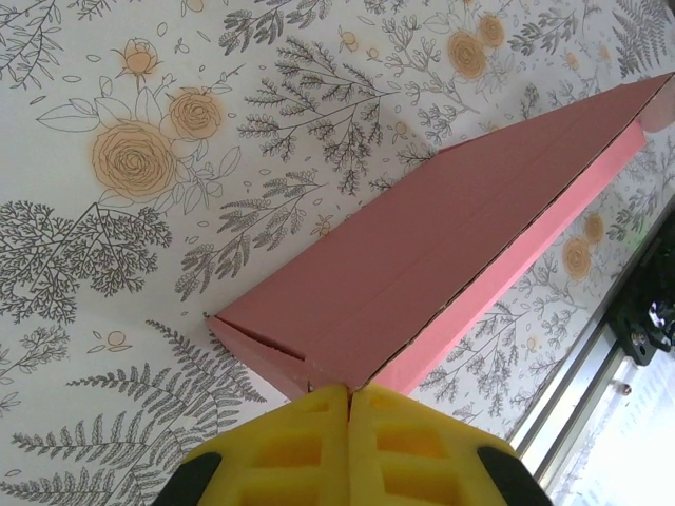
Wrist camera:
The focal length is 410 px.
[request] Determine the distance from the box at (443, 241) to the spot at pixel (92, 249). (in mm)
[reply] 167
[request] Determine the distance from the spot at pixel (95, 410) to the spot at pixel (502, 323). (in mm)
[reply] 275
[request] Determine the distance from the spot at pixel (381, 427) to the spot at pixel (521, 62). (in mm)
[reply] 376
